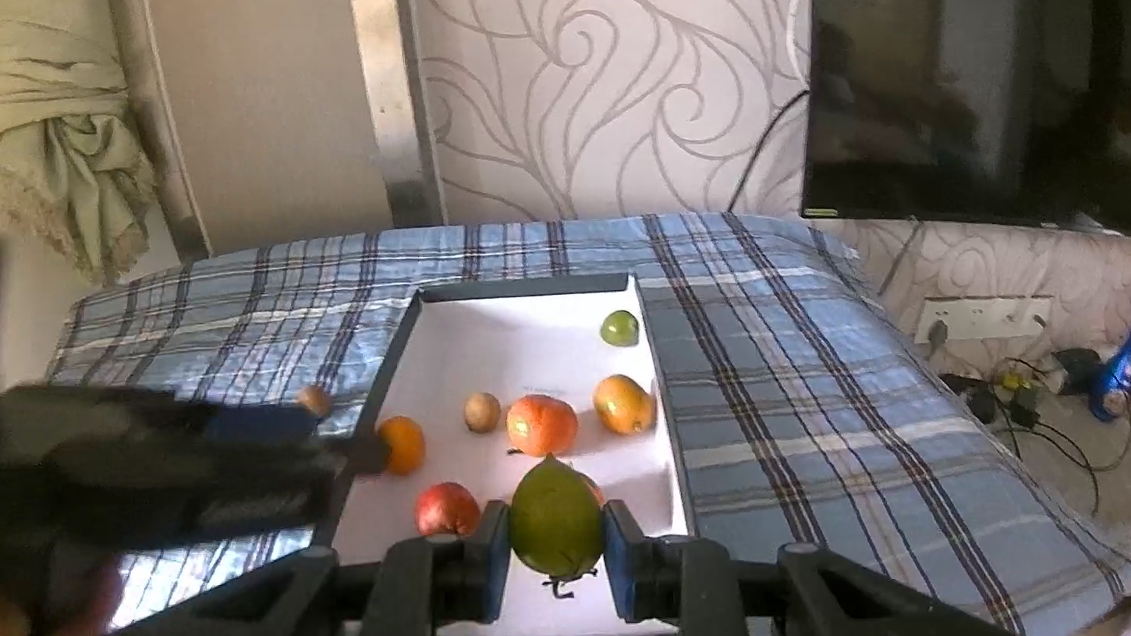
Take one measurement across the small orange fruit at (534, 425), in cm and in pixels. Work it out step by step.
True span ≈ 3.9 cm
Opposite edges: (507, 425), (577, 425)
Span in the image = 577 − 507 = 70 px
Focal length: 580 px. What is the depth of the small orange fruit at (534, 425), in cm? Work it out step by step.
Distance from the camera = focal length × true span ÷ span in the image = 580 × 3.9 ÷ 70 = 32.3 cm
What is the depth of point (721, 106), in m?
0.648
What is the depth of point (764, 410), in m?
0.358
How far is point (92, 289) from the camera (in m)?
0.599
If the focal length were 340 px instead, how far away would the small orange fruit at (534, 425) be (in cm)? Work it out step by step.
Distance from the camera = focal length × true span ÷ span in the image = 340 × 3.9 ÷ 70 = 18.9 cm
